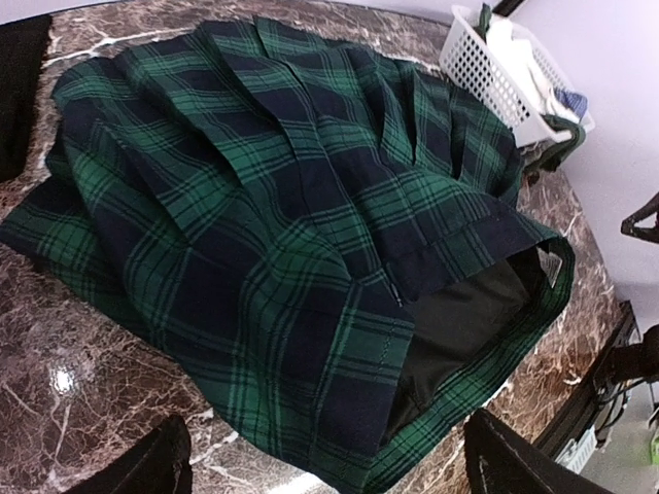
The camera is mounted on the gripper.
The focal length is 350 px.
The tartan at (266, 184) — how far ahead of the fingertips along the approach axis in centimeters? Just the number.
18.0

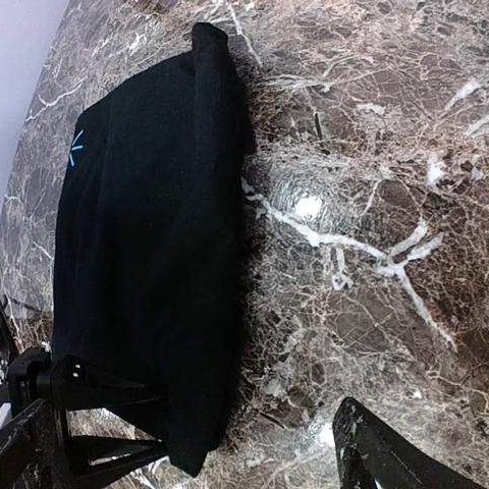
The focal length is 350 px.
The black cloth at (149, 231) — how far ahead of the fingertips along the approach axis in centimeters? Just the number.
16.3

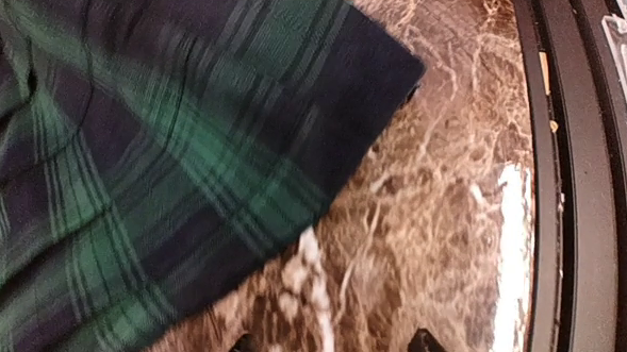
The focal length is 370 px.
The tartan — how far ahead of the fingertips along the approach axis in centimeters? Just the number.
8.9

